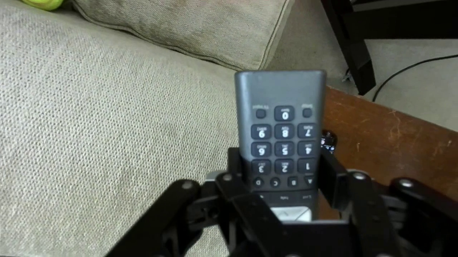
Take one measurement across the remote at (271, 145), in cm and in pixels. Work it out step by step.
Actual size ≈ 4.6 cm
Edge pixels: (239, 146), (320, 145)
Apparent size = √((320 − 239)² + (146 − 145)²) = 81 px
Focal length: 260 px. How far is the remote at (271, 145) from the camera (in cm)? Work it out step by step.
Depth = focal length × actual size ÷ apparent size = 260 × 4.6 ÷ 81 = 14.8 cm
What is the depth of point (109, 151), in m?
0.268
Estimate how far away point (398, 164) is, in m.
0.590
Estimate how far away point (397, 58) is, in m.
1.216
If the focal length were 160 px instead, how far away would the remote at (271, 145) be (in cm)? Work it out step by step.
Depth = focal length × actual size ÷ apparent size = 160 × 4.6 ÷ 81 = 9.1 cm
